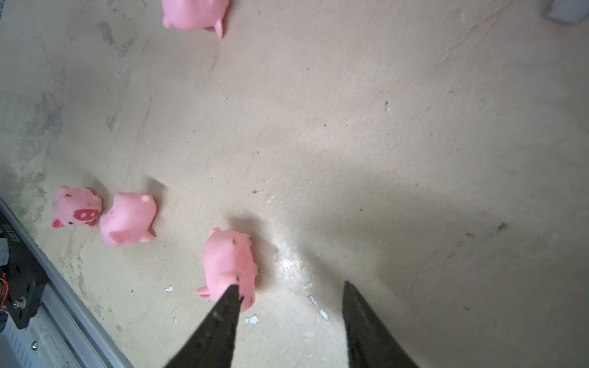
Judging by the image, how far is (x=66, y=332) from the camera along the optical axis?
230mm

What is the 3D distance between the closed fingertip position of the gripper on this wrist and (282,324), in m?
0.055

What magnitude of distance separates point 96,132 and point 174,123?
0.116 metres

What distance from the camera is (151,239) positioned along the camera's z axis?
0.587 feet

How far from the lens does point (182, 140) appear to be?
0.174m

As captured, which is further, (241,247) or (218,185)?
(218,185)

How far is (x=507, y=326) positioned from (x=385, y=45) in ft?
0.472

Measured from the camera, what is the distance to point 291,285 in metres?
0.133

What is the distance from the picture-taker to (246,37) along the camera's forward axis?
154 millimetres

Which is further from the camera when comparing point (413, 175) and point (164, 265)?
point (164, 265)

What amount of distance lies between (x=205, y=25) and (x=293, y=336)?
0.209 meters

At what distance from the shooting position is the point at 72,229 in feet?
0.761

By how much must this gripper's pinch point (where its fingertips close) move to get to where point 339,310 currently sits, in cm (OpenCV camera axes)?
(2.9, 2.1, 2.7)

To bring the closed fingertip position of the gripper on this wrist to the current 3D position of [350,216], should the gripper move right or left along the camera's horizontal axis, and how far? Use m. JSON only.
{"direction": "right", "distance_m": 0.036}

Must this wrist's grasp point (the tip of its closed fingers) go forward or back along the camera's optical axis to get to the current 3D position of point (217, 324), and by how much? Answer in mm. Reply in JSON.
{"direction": "back", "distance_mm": 24}

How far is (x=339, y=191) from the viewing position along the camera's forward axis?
4.90 inches

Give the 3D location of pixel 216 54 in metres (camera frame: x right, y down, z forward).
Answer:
(-0.059, -0.094, 0.164)

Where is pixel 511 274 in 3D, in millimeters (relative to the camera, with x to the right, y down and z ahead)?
(101, 40, 95)

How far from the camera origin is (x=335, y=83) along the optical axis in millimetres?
128

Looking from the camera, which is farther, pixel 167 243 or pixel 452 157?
pixel 167 243

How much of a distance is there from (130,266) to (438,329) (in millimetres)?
240

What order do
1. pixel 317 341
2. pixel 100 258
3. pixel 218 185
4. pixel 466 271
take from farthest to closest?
pixel 100 258 → pixel 218 185 → pixel 317 341 → pixel 466 271

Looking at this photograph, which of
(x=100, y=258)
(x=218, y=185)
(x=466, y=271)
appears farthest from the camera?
(x=100, y=258)

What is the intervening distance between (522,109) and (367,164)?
2.78 inches

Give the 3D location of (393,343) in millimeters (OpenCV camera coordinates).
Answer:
(31, 46, 63)

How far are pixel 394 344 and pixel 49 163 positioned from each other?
0.389m

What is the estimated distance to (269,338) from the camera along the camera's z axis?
138mm
